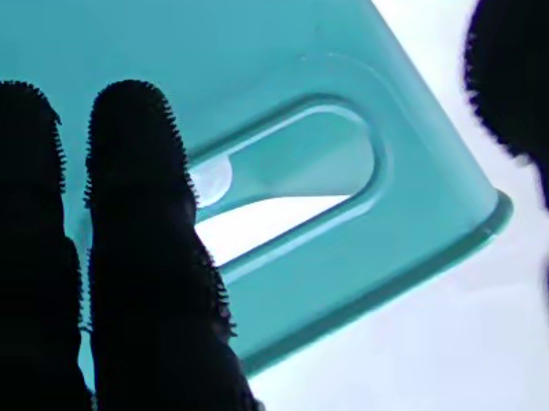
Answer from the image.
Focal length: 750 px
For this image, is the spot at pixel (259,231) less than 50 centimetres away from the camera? yep
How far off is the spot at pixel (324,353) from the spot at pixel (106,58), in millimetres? 472 millimetres or so.
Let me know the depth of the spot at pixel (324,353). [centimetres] It's about 63.6 centimetres away.
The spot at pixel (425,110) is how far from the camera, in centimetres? 23.3 centimetres.
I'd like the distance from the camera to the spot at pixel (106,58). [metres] Its depth is about 0.194 metres.
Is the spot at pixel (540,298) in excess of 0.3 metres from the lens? yep
